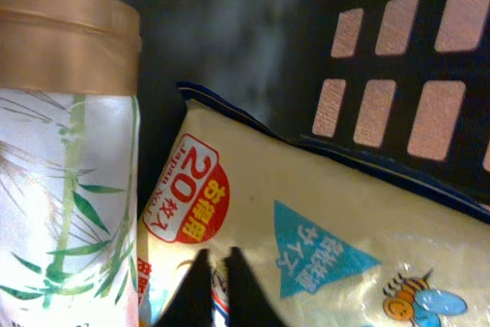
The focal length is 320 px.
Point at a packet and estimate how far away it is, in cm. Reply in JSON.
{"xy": [368, 257], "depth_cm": 8.5}
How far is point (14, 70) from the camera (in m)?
0.08
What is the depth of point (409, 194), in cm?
8.8
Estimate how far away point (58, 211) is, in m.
0.08
